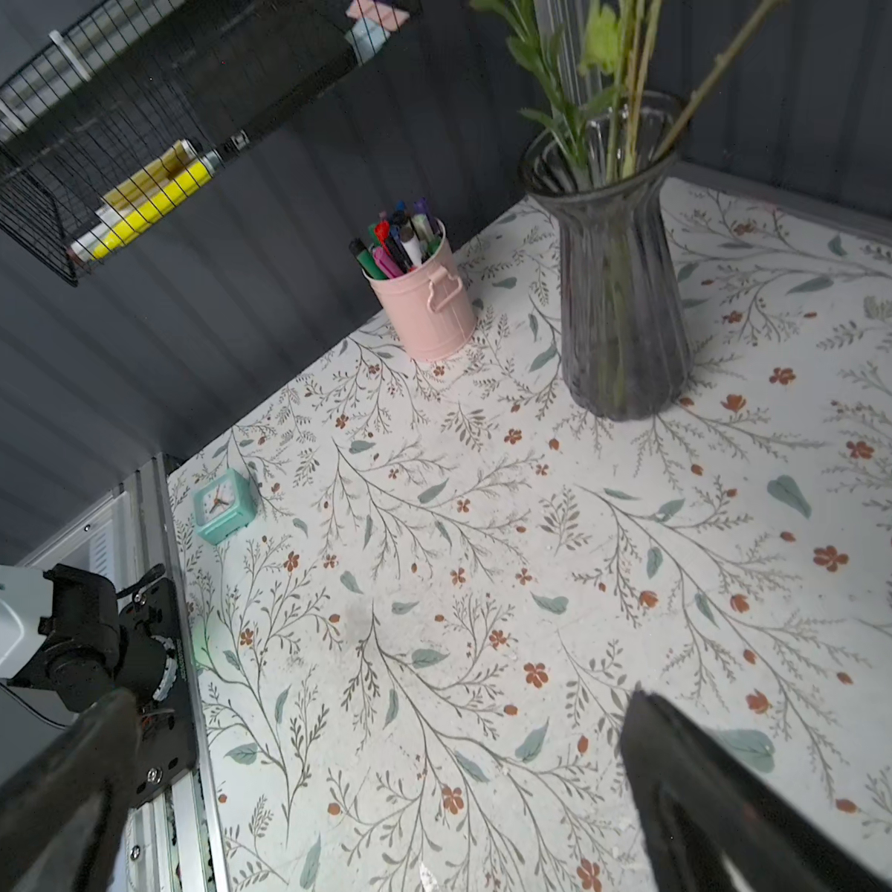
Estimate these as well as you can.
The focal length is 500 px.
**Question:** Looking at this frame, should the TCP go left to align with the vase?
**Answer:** no

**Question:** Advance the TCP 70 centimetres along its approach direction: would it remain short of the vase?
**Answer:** no

